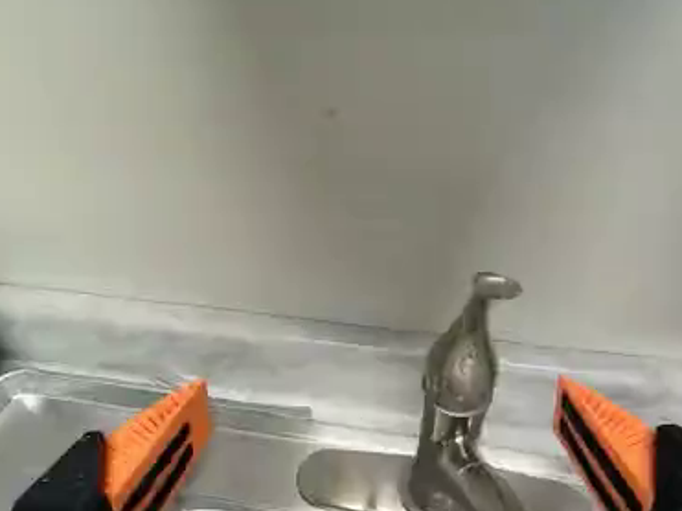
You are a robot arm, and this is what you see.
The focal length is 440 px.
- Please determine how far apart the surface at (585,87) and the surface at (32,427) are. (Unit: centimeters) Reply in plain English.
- Straight-line distance, the surface at (585,87) to the surface at (32,427): 56.2 cm.
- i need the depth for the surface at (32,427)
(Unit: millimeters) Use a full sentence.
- The surface at (32,427) is at a depth of 448 mm.
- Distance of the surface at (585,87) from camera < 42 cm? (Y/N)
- Y
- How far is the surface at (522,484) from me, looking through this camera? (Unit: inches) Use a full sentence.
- From where the picture was taken, the surface at (522,484) is about 13.9 in away.
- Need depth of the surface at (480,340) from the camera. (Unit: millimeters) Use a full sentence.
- Seen from the camera, the surface at (480,340) lies at a depth of 246 mm.
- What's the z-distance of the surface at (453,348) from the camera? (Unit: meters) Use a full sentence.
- The estimated depth of the surface at (453,348) from the camera is 0.253 m.
